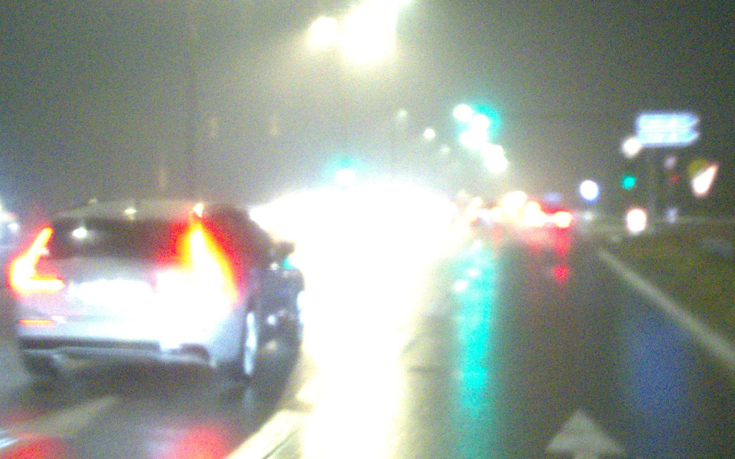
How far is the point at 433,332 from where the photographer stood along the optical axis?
18581mm

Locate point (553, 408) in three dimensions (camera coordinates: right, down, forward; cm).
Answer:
(141, 135, 1173)

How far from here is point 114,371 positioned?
11160 millimetres

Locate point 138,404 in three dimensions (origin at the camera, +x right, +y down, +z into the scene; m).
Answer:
(-1.66, 1.26, 11.20)

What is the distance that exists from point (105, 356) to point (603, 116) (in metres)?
59.1

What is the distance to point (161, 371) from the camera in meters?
11.1

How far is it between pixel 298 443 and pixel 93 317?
7.39ft

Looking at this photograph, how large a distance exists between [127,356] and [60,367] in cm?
68

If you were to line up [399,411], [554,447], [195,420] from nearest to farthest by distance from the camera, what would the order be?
[554,447] → [195,420] → [399,411]

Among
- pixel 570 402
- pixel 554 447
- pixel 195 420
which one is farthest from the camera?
pixel 570 402

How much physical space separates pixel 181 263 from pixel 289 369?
2.62 m

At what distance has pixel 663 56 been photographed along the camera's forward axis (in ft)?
223

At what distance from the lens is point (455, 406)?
1171 cm

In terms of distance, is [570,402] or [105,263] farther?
[570,402]

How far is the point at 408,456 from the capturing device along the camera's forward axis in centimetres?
936

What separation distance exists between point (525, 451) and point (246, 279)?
3.19 m

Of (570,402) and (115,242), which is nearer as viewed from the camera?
(115,242)

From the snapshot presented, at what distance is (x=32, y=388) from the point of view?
454 inches

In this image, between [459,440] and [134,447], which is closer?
[459,440]

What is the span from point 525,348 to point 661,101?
53.2m

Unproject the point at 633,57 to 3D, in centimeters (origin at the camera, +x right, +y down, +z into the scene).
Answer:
(1173, -755, 6809)

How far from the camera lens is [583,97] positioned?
6862cm

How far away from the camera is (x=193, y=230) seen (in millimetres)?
11403
